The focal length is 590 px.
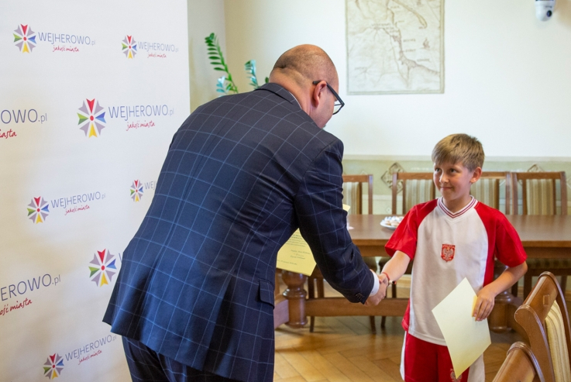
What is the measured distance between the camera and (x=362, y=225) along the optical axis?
3741 millimetres

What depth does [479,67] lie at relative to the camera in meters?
4.67

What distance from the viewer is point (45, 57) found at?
194cm

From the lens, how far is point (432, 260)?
214 centimetres

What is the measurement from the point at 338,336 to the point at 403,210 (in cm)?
97

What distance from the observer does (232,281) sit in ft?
4.60

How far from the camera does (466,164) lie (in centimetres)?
206

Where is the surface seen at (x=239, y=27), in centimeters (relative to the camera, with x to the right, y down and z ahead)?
(-42, -146, 526)

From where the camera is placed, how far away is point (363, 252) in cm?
339

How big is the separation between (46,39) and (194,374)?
4.03 feet

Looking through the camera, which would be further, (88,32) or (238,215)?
(88,32)

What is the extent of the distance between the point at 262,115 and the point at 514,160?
372cm

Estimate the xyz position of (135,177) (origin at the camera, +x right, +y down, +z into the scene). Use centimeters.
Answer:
(-61, -5, 236)

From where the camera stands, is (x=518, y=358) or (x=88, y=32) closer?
(x=518, y=358)

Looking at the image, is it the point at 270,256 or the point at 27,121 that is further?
the point at 27,121

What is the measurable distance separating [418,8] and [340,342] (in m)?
2.70

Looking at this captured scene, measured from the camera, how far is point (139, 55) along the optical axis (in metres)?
2.32

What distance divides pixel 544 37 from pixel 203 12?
2690 mm

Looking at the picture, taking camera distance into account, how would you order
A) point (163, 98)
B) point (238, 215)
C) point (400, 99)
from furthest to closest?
point (400, 99) → point (163, 98) → point (238, 215)

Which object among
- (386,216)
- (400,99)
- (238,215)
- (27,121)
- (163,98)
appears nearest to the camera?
(238,215)

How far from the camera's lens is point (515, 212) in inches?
162

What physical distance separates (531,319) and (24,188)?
1.54 m

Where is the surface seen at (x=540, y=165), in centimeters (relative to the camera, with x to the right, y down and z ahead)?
(199, -20, 464)
